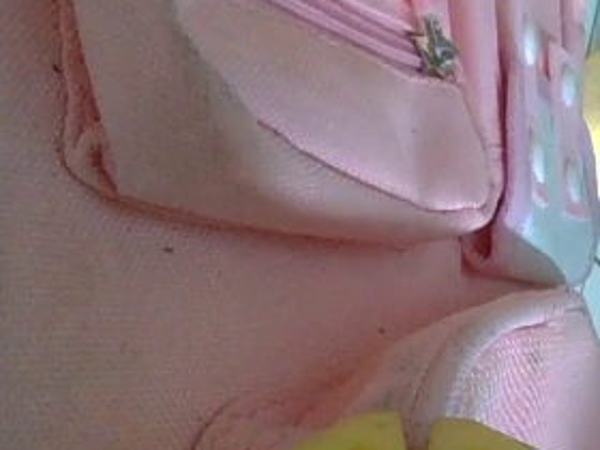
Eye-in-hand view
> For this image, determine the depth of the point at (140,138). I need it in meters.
Close to 0.116m.
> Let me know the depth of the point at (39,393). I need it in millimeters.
116mm.
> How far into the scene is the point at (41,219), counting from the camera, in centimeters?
About 11.7cm.
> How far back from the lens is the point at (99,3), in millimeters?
Roughly 109mm.
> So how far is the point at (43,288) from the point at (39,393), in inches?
Close to 0.5in.
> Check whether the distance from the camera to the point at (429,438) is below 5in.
yes
